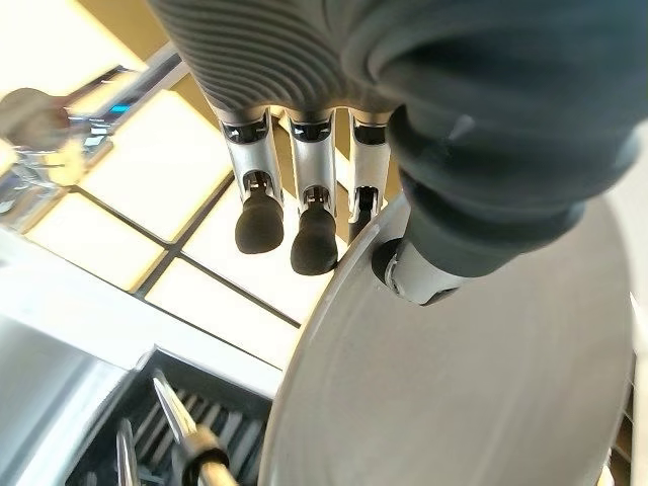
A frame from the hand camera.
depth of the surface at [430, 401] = 16 centimetres
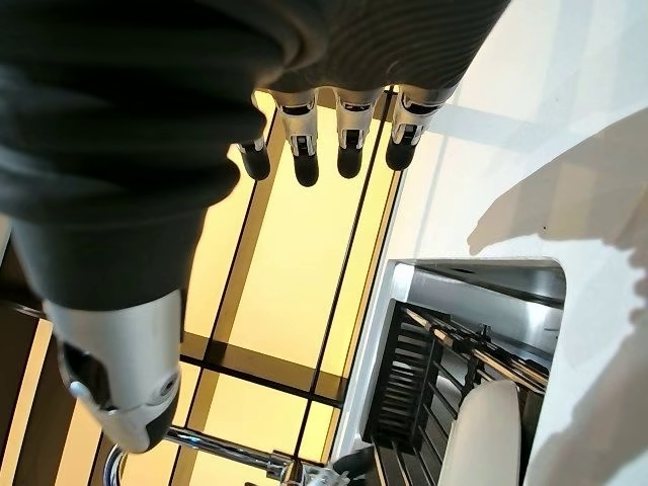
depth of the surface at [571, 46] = 12 centimetres
